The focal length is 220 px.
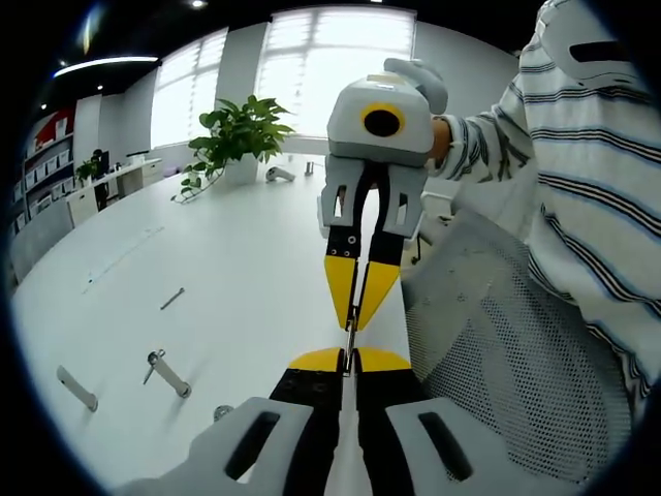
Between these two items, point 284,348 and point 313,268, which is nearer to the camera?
point 284,348

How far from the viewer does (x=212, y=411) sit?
0.134m

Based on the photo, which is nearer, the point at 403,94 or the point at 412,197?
the point at 403,94

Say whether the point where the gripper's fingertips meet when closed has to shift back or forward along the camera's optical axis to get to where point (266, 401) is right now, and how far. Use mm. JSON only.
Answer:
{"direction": "back", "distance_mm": 59}

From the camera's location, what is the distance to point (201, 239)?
388mm

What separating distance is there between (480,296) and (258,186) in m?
0.774

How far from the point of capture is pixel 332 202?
0.504 feet

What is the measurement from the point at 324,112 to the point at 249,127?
1.808 m

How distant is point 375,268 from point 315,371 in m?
0.077

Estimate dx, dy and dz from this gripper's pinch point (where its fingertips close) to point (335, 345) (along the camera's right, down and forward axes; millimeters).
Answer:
(-15, 46, 116)

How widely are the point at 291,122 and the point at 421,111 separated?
2.504 meters

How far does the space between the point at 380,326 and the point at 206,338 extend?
0.217 meters

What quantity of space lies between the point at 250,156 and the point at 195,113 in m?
2.789

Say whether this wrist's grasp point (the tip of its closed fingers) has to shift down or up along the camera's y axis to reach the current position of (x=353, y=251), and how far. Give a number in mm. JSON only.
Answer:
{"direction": "up", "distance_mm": 59}

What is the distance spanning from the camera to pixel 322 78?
182.5cm

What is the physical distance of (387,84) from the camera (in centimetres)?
10.3

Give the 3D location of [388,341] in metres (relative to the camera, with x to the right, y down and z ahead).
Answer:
(0.052, 0.106, 0.244)

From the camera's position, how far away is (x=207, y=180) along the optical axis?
699 millimetres

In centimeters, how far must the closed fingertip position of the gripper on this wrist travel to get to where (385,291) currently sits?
4.5

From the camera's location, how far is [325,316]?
0.270 meters

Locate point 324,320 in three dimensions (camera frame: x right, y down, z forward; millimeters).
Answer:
(-25, 85, 263)

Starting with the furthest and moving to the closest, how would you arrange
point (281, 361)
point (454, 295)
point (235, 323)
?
1. point (454, 295)
2. point (235, 323)
3. point (281, 361)

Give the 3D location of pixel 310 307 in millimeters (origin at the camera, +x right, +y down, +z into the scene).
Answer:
(-46, 72, 280)

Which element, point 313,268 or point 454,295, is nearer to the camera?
point 454,295

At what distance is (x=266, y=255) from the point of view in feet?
1.211

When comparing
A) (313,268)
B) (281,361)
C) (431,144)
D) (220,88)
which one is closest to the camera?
(431,144)

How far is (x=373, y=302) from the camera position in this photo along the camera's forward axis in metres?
0.136
